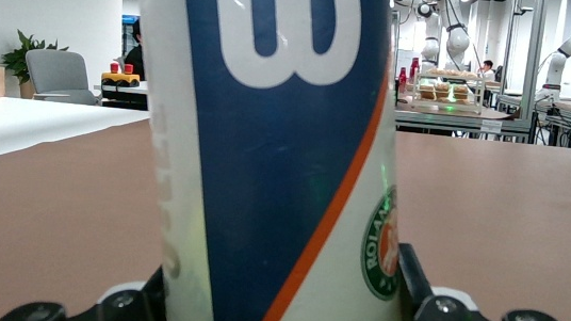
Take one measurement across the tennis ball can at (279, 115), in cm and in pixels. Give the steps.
Actual span: about 6.0 cm
Edges: (150, 120), (394, 112)
Span in the image = sqrt((394 - 150)^2 + (120 - 112)^2) = 244 px
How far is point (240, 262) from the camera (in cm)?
9.1
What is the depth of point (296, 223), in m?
0.091
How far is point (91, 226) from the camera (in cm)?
40.1
